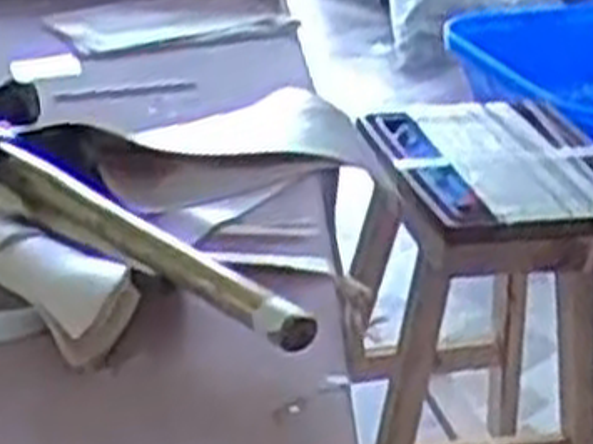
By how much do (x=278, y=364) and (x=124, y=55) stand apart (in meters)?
0.433

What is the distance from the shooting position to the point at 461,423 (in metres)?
1.610

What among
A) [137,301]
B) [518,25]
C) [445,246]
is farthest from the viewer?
[518,25]

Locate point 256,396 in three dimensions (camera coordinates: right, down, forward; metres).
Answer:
(-0.018, 0.077, 0.564)

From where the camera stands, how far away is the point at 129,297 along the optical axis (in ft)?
1.957

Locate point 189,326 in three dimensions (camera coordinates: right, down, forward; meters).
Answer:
(-0.050, 0.049, 0.603)

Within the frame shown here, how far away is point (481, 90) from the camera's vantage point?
2503 millimetres

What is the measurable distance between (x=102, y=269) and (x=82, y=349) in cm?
5.5

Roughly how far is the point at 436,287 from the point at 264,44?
399 mm

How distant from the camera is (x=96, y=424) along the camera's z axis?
54.0cm

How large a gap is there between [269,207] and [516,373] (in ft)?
3.155

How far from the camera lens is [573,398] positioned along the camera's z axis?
1386 mm

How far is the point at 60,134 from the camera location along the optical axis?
70.8cm

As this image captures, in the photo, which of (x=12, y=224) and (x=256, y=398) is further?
(x=12, y=224)

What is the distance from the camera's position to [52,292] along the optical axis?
0.595 meters

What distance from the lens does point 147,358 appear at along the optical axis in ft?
1.916

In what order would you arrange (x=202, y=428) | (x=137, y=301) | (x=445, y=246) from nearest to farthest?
(x=202, y=428), (x=137, y=301), (x=445, y=246)

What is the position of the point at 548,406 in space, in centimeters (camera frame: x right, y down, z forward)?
(32.9, 24.3, 171.9)

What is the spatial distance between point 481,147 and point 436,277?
164 millimetres

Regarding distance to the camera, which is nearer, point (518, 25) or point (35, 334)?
point (35, 334)

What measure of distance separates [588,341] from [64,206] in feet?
2.807

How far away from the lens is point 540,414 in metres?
1.713

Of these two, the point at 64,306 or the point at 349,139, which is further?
the point at 349,139
